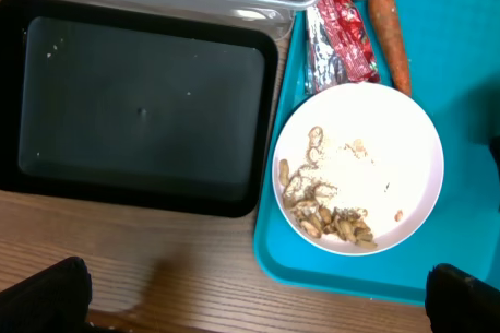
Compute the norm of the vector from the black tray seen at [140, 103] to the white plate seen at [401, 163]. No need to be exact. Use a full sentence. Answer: The 3D distance between the black tray seen at [140, 103] and the white plate seen at [401, 163] comes to 292 mm.
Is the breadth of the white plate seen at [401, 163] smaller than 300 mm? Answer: Yes
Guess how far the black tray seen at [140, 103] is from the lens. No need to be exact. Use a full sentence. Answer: The black tray seen at [140, 103] sits 377 mm from the camera.
